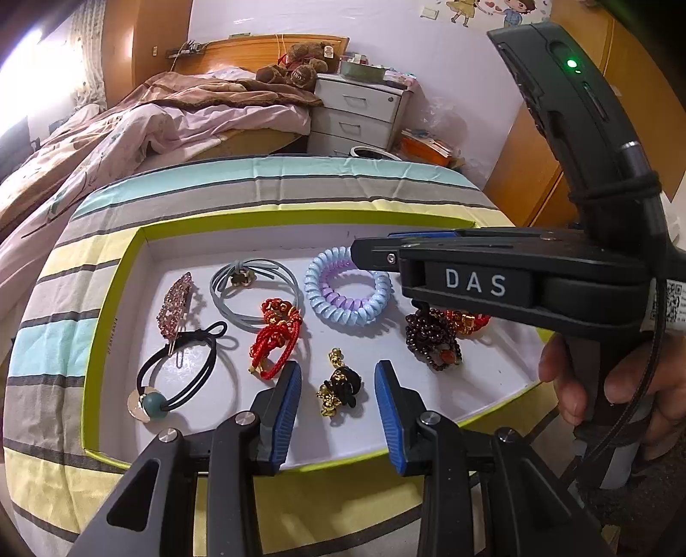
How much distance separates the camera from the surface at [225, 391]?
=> 11.9 cm
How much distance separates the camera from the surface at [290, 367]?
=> 10.9 cm
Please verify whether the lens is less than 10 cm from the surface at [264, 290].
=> no
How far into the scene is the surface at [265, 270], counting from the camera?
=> 16.9 cm
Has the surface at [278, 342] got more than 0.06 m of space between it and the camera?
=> yes
